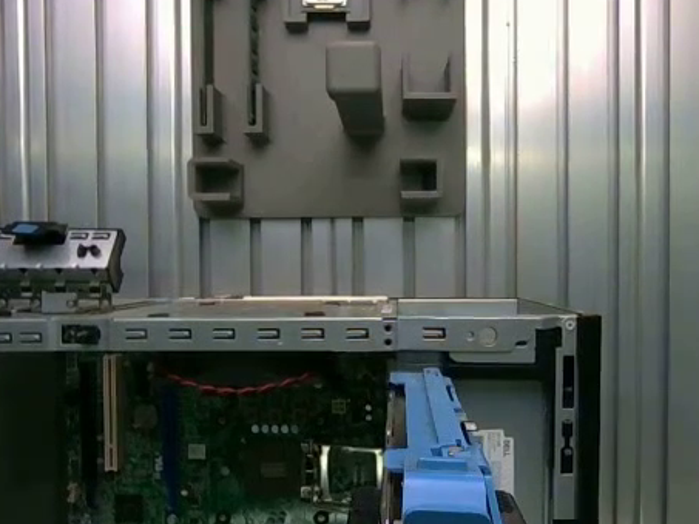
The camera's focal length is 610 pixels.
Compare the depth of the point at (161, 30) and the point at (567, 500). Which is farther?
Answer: the point at (161, 30)
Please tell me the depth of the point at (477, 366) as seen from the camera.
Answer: 30.4 centimeters
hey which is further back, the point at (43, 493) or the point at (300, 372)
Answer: the point at (43, 493)
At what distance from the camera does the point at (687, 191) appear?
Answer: 45.8 centimeters
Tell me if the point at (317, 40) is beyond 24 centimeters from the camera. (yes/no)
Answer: yes
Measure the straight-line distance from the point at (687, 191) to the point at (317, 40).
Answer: 31.0 centimeters
